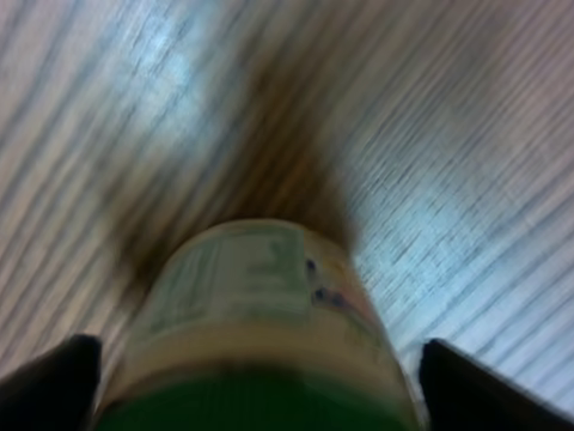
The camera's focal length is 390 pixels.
- the green lid at [245, 400] depth from viewpoint: 5.9cm.
- end effector lateral offset to the green lid at [245, 400]: 0.2cm left.
